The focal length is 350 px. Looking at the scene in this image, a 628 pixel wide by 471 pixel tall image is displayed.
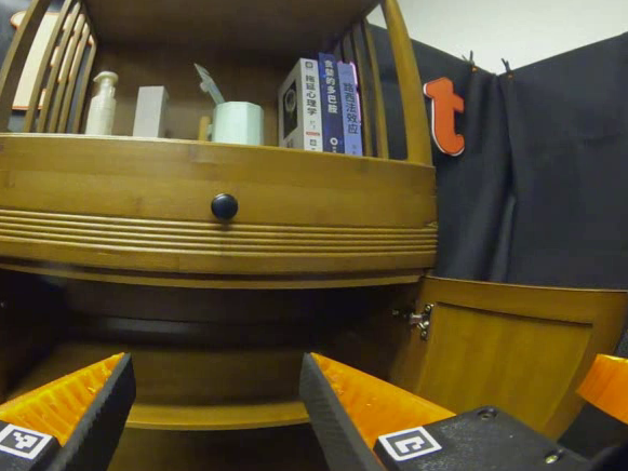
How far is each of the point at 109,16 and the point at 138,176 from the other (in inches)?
18.96

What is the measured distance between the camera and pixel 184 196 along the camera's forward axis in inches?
10.55

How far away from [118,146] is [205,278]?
15.3 centimetres

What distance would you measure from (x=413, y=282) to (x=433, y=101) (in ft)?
2.07

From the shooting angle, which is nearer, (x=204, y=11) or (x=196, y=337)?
(x=204, y=11)

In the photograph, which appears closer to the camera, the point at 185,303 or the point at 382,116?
the point at 382,116

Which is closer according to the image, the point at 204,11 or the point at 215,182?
the point at 215,182

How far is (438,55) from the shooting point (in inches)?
33.16

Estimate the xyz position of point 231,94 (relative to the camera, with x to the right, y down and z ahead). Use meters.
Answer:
(-0.148, -0.308, 0.599)

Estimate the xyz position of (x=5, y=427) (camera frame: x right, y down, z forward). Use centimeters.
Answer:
(-7.4, 6.4, 5.0)

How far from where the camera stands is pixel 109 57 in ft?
1.68

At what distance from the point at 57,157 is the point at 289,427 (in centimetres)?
45.5

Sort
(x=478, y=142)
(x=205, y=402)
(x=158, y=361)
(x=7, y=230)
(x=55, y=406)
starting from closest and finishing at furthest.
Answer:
(x=55, y=406) → (x=7, y=230) → (x=205, y=402) → (x=158, y=361) → (x=478, y=142)

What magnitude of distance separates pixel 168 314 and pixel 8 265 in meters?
0.38

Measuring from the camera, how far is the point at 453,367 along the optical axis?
330 millimetres

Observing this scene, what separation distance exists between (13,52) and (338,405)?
476 mm

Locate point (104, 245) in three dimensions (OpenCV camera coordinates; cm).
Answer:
(-17.1, 1.3, 24.8)

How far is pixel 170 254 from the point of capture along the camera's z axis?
269mm

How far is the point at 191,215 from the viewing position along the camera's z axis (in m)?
0.27

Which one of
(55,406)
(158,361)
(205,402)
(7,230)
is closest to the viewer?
(55,406)

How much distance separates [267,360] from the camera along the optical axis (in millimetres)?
585

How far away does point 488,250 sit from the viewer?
0.84 m

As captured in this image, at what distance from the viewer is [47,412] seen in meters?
0.07
